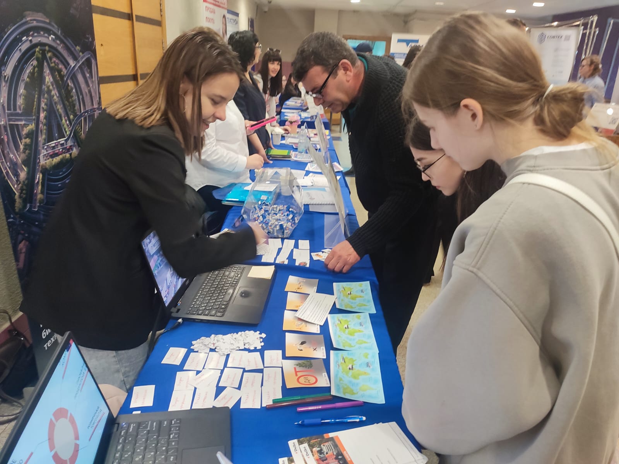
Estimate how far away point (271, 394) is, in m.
0.886
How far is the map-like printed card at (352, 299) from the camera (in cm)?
126.4
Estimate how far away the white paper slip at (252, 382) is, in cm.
92.0
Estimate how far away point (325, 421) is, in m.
0.811
